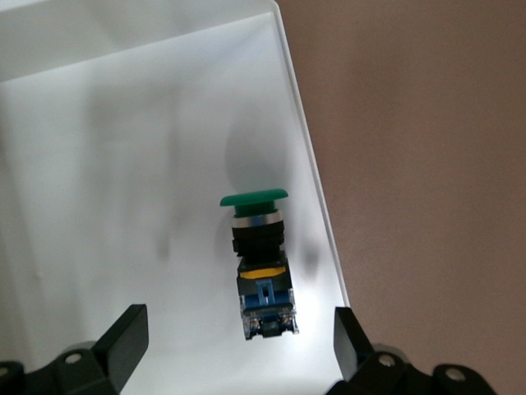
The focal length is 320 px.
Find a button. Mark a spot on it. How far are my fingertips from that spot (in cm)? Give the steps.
Where the fingertips would meet: at (244, 314), depth ≈ 16.4 cm
Button: at (259, 263), depth ≈ 16.8 cm
Forward = object depth - fingertip depth = 16.8 - 16.4 = 0.4 cm
Right of the fingertips ≈ 0.8 cm
Down from the fingertips ≈ -2.6 cm
Straight-line distance = √(forward² + right² + down²) = √(0.4² + 0.8² + (-2.6)²) = 2.7 cm
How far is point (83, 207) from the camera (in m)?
0.21
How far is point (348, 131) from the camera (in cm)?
21.4
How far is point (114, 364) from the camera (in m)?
0.12
